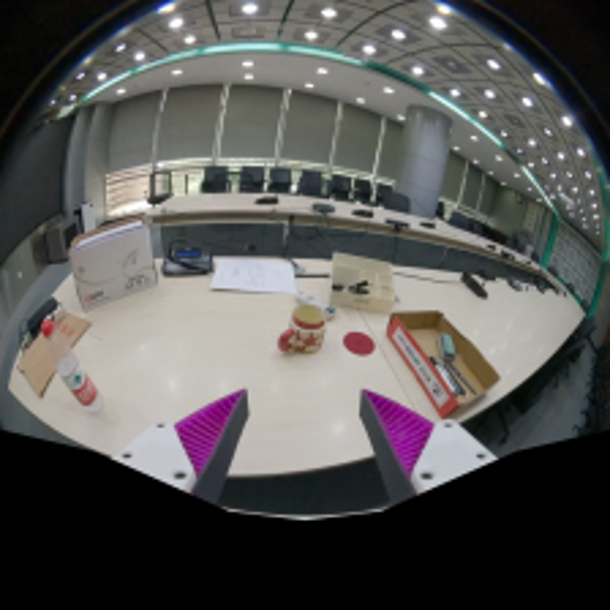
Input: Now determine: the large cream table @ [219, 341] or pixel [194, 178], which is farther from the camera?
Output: pixel [194, 178]
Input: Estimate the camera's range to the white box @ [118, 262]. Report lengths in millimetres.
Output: around 571 millimeters
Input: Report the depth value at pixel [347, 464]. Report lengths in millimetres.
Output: around 357 millimeters
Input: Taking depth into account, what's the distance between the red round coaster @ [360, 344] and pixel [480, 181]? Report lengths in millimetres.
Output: around 9518 millimeters
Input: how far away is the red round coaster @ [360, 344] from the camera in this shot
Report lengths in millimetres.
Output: around 629 millimeters
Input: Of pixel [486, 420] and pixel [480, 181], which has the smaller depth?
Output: pixel [486, 420]
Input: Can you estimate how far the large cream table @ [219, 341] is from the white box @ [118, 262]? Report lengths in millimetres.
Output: around 445 millimeters
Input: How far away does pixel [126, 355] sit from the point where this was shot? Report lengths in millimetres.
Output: around 454 millimeters
